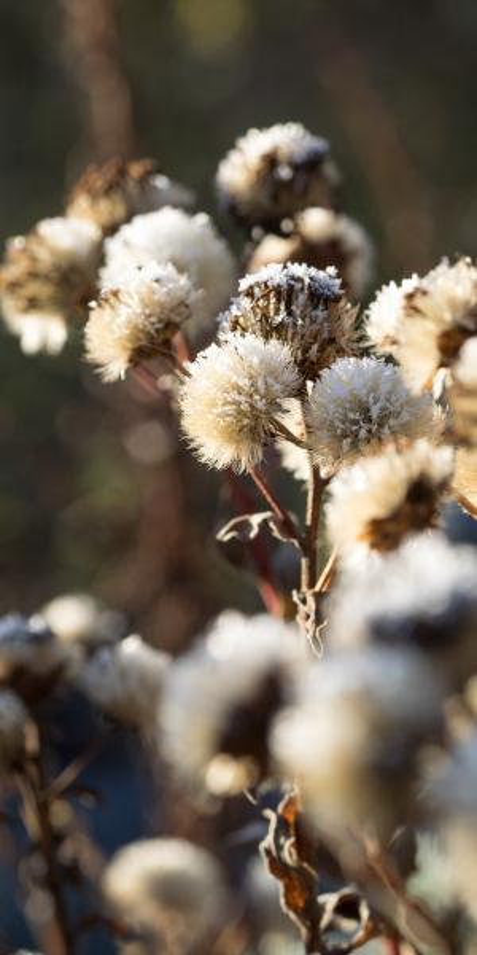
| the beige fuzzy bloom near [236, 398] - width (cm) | 1.8 |
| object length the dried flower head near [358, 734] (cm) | 1.8 |
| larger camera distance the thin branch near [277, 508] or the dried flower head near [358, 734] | thin branch |
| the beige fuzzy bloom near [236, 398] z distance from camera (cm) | 24.2 |
